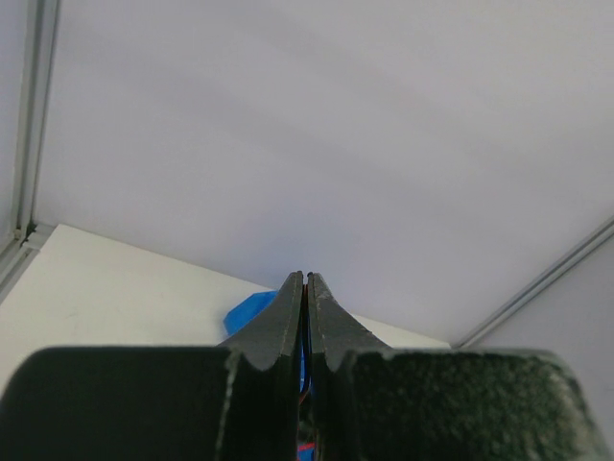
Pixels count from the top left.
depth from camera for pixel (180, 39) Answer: I'd estimate 576 mm.
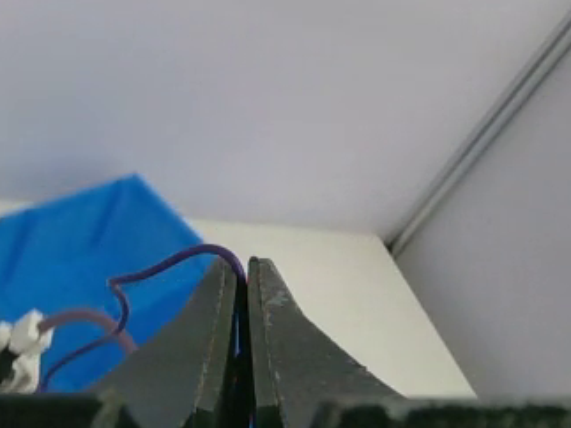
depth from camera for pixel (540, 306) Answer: I'd estimate 1043 mm.
